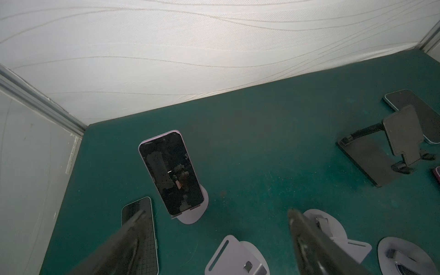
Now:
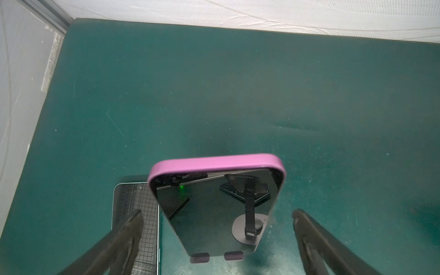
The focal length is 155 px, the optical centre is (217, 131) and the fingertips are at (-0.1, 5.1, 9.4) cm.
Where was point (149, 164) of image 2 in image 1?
[144, 188]
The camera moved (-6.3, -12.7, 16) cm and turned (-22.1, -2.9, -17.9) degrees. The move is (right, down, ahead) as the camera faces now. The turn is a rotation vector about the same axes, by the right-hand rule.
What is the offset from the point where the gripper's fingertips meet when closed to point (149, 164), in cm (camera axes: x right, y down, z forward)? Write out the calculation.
Same point in image 1: (144, 188)
Lens distortion: small
Without the rotation = (144, 188) rotated by (22.1, 2.9, 17.9) degrees = (152, 104)
Shift in y = 104 - 164 = -60 px
Pixels from centre = 104 - 131 = -27 px
Depth = (focal length · move down - pixels from centre · move ahead) / shift = (155 · (-12.7) - (-27) · 16) / (-60) = (-1968.5 - (-432)) / (-60) = -1536.5 / (-60) = 25.6 cm
Right of the camera ≈ -11.2 cm
Down from the camera ≈ 5.1 cm
Offset = (right, down, depth) - fingertips = (-11.2, 5.1, 25.6) - (-0.1, 5.1, 9.4) = (-11.1, 0.0, 16.2) cm
Between the fingers? no
